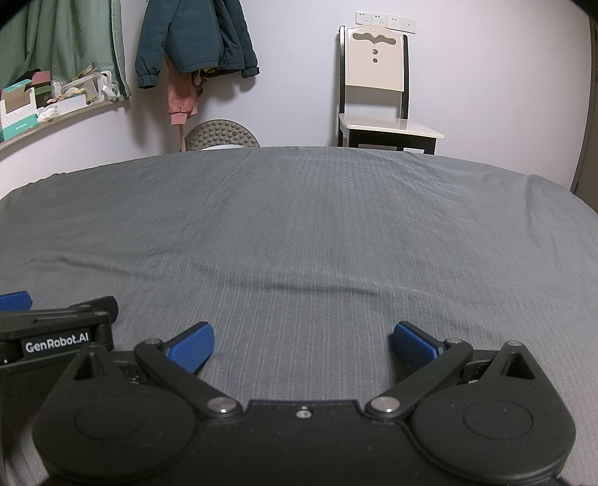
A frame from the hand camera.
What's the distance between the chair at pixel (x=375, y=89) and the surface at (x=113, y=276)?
57.2 in

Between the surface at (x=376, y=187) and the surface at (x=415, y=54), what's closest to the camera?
The surface at (x=376, y=187)

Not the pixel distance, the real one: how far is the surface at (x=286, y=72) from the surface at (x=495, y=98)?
49.4 in

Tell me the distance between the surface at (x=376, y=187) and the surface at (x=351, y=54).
47.9 in

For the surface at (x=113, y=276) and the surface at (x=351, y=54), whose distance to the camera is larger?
The surface at (x=351, y=54)

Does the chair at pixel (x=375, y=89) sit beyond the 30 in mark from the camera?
Yes

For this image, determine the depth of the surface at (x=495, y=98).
45.9 in

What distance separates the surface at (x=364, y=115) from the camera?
47.9 in

